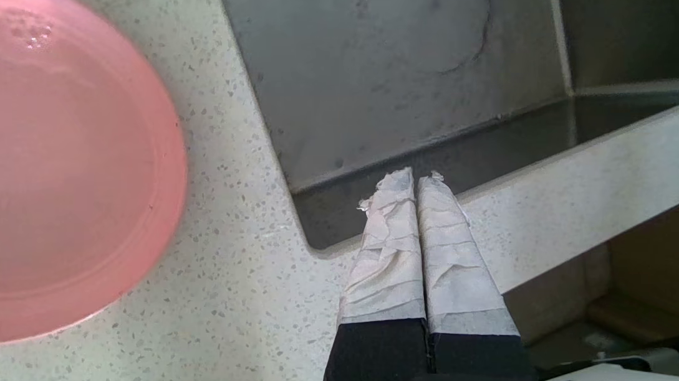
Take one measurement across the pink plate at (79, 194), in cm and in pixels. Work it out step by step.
Real span: about 17.3 cm
Edge pixels: (79, 4), (79, 321)
Span in the image = 321 - 4 = 317 px
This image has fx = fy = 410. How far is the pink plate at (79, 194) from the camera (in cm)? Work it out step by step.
Distance from the camera = focal length * real span / span in the image = 410 * 17.3 / 317 = 22.4 cm
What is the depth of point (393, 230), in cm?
9.3
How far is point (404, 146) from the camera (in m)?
0.558
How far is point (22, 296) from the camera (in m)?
0.231
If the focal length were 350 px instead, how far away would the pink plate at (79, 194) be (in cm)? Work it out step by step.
Distance from the camera = focal length * real span / span in the image = 350 * 17.3 / 317 = 19.1 cm
